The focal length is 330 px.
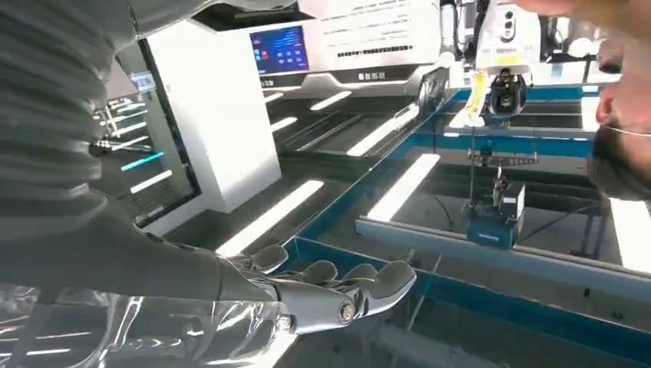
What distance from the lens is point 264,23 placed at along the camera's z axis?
117.0cm

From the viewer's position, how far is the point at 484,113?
1.86 meters
